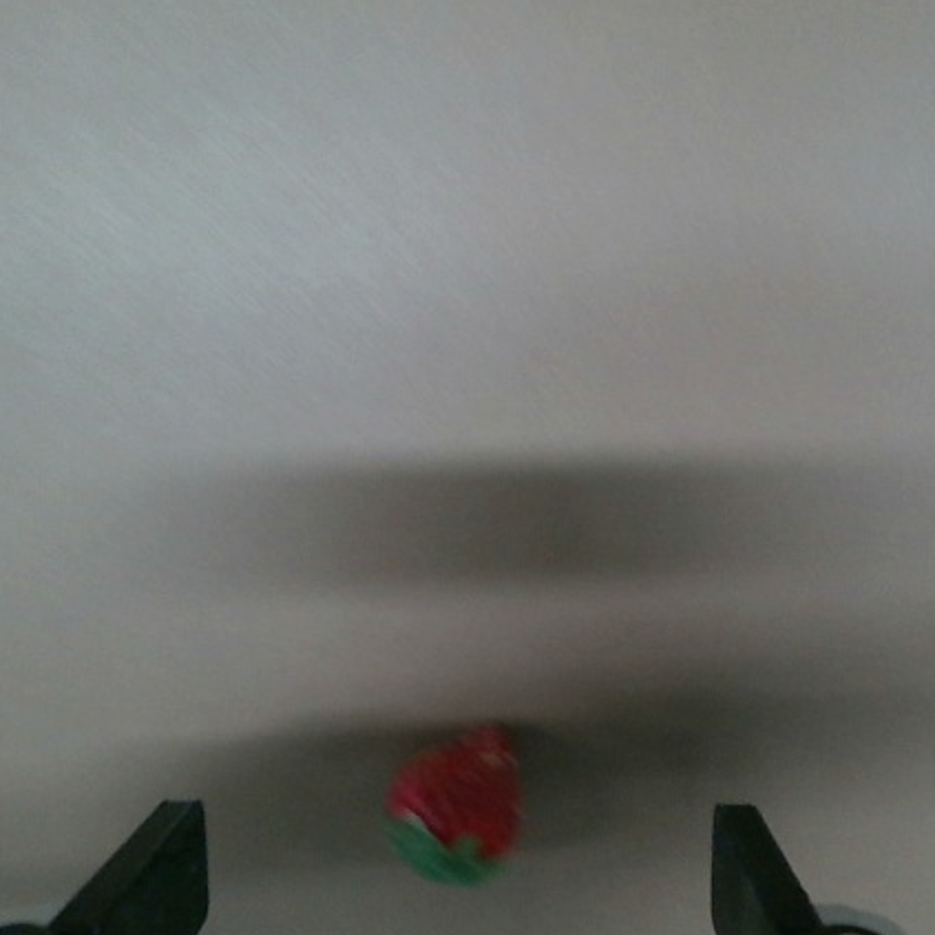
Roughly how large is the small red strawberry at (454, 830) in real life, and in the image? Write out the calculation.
True span: about 3.2 cm
Edge pixels: (454, 741), (454, 883)
Span in the image = 883 - 741 = 142 px
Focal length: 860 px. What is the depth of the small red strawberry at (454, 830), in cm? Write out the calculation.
Distance from the camera = focal length * true span / span in the image = 860 * 3.2 / 142 = 19.4 cm
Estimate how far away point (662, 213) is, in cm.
20.5
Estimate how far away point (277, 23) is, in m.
0.189
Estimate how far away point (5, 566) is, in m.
0.198
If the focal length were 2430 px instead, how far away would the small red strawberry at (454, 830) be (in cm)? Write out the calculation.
Distance from the camera = focal length * true span / span in the image = 2430 * 3.2 / 142 = 54.8 cm
